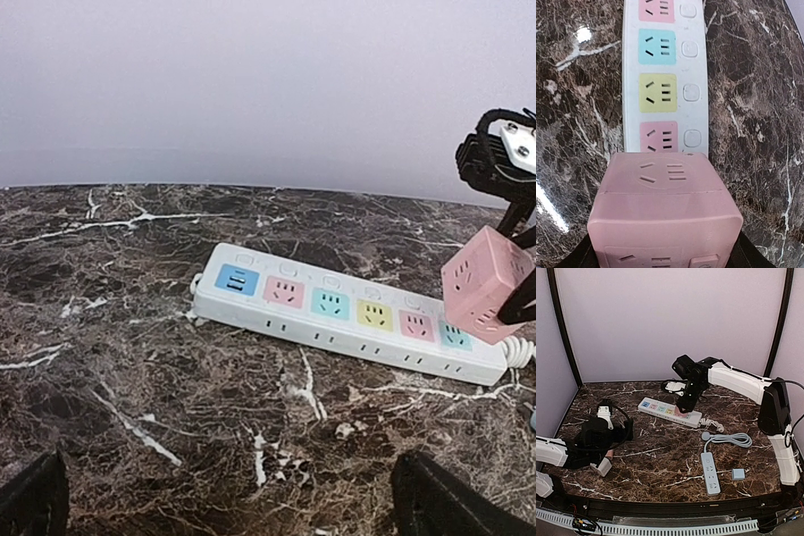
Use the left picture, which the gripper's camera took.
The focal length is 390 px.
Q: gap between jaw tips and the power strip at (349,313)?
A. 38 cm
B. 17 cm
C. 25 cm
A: C. 25 cm
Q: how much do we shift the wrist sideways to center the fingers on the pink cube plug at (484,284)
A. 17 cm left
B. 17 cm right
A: B. 17 cm right
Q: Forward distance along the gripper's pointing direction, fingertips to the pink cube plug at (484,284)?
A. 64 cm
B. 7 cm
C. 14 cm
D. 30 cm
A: C. 14 cm
